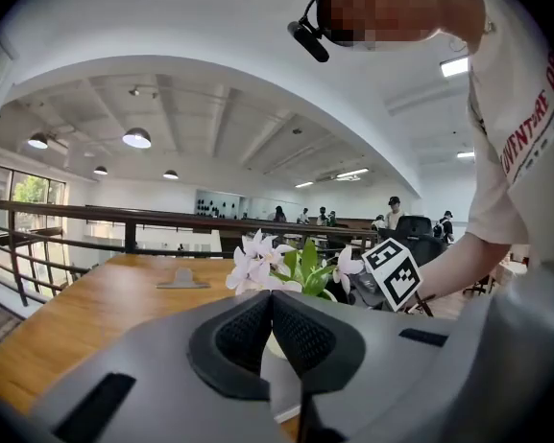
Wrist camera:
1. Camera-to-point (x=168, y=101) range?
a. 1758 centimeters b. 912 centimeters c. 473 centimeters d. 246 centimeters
d. 246 centimeters
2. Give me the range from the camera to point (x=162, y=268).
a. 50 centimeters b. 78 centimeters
a. 50 centimeters
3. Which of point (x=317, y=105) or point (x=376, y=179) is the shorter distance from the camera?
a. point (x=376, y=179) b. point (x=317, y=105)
b. point (x=317, y=105)
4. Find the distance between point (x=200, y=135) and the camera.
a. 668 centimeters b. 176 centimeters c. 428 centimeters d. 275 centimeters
c. 428 centimeters
